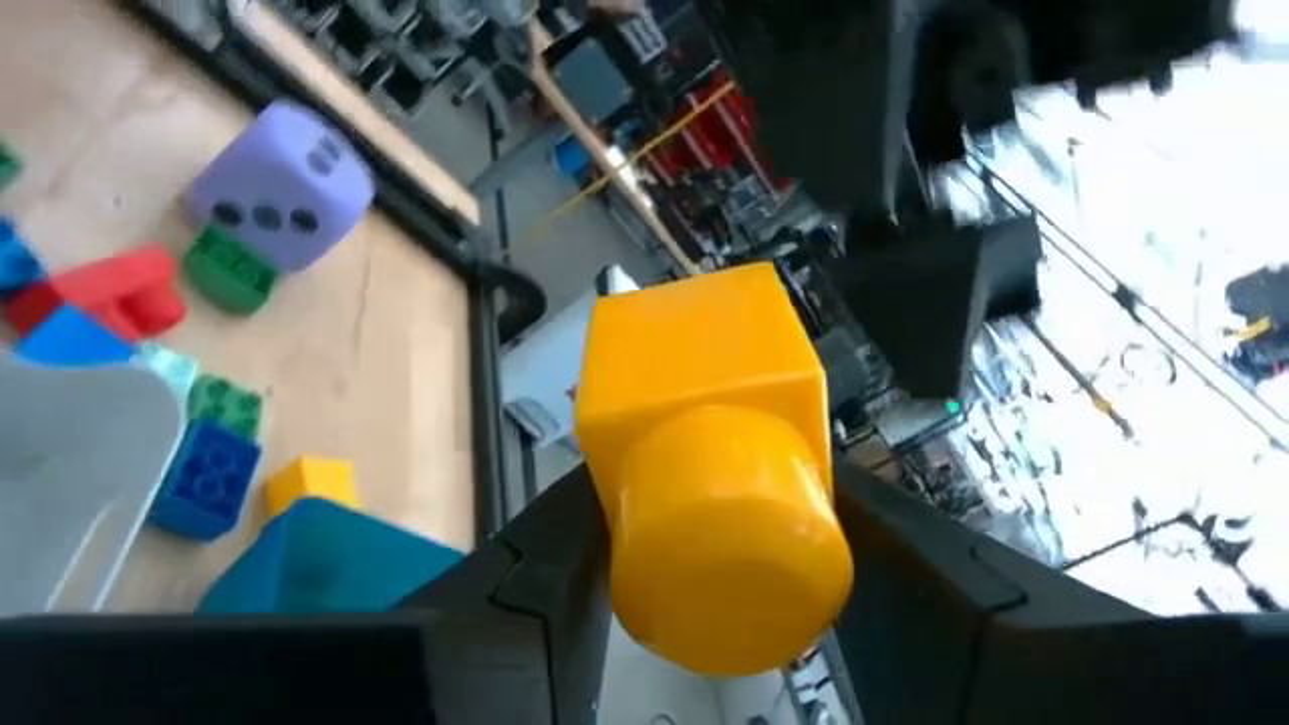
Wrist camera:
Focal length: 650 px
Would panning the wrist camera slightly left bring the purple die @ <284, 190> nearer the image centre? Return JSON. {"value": "yes"}
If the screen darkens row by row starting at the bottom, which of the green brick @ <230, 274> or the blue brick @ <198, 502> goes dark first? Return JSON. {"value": "the blue brick"}
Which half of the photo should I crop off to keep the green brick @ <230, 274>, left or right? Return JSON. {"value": "right"}
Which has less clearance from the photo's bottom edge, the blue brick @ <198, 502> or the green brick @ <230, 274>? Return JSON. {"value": "the blue brick"}
